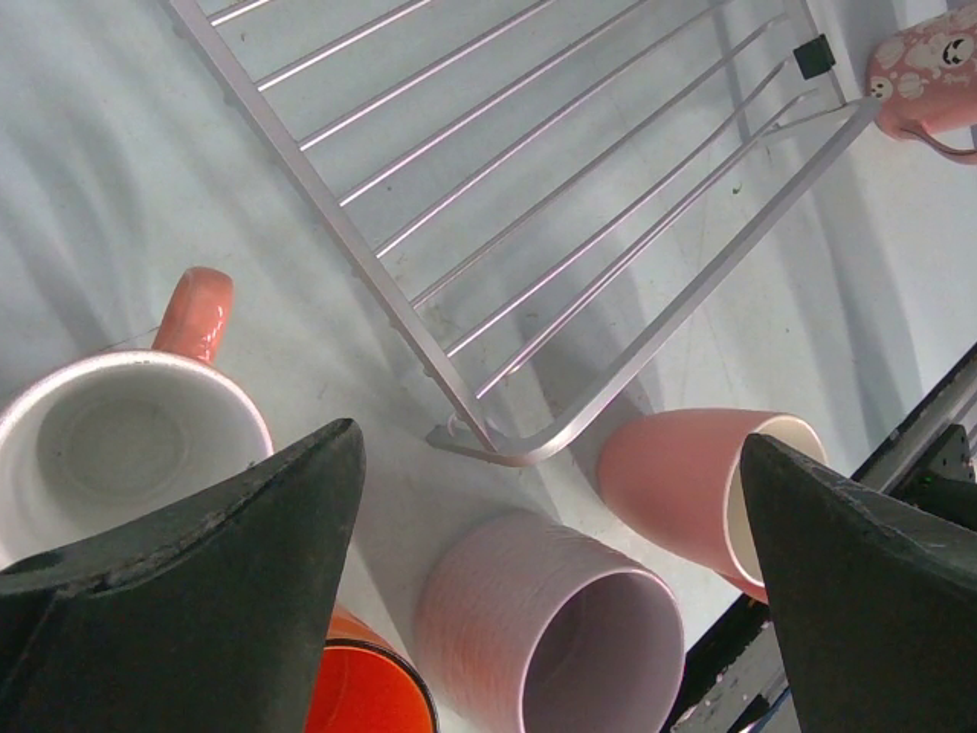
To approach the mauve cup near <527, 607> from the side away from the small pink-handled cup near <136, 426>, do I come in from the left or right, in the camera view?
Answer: right
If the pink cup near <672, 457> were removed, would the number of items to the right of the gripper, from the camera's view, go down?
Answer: yes
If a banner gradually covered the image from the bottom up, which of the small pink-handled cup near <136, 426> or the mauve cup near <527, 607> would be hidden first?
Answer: the mauve cup
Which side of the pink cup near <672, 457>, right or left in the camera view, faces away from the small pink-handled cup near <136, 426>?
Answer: right
